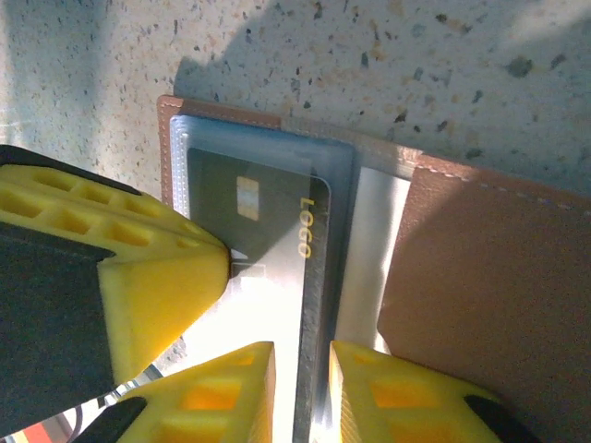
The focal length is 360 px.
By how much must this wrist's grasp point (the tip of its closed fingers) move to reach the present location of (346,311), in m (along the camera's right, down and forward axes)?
(0.011, -0.013, -0.003)

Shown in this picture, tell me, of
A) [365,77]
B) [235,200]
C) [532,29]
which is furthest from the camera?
[235,200]

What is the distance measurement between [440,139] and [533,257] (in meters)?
0.029

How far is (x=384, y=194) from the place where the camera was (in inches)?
3.04

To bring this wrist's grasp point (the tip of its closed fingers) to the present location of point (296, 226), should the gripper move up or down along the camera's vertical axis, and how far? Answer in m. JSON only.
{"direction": "up", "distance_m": 0.034}

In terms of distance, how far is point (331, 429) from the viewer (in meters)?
0.104

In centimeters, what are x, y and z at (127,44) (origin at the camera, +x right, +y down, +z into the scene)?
(-6.6, -7.1, 14.1)

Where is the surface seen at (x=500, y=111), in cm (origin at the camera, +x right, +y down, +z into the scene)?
(3.7, -2.1, 6.6)

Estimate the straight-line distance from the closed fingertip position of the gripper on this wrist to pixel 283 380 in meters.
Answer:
0.019

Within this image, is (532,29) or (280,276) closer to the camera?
(532,29)

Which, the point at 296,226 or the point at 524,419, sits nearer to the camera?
the point at 524,419

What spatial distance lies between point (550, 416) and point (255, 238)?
0.074 meters

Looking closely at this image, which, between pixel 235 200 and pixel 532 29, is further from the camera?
pixel 235 200

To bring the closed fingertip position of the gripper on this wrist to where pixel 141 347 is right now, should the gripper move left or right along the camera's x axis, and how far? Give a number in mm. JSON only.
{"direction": "left", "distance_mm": 39}

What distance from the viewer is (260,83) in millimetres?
102

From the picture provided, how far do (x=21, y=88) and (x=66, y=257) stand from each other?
0.783ft

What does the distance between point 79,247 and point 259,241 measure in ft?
0.138

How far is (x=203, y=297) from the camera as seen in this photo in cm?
10.2

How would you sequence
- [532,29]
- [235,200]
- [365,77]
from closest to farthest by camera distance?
[532,29] < [365,77] < [235,200]

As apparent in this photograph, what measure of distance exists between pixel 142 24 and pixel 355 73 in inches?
3.67

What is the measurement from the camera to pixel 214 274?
0.104 m

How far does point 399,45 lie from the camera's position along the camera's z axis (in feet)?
0.243

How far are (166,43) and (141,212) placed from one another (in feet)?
0.200

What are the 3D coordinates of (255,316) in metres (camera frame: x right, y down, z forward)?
(-0.013, 0.028, 0.109)

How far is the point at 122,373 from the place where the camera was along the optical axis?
86 millimetres

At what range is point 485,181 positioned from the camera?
62 mm

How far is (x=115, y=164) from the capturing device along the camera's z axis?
0.178m
